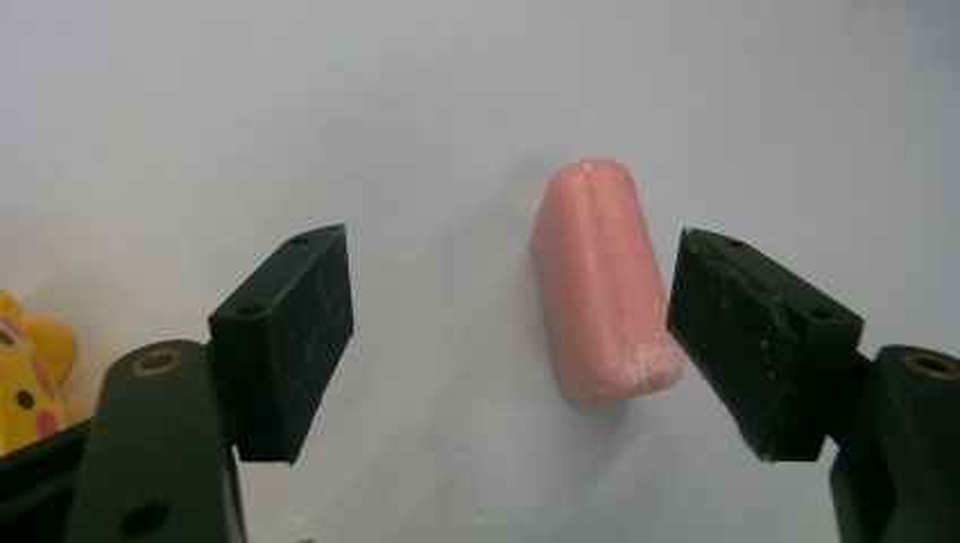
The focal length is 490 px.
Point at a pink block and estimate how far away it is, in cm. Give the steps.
Pixel: (603, 288)
Edge pixels: (564, 167), (629, 398)
Size in pixels = √((629 - 564)² + (398 - 167)²) = 240 px
Physical size ≈ 7.7 cm
Depth = focal length · physical size / size in pixels = 490 · 7.7 / 240 = 15.7 cm
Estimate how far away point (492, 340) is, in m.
0.196
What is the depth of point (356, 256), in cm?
20.6
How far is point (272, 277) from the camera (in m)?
0.084
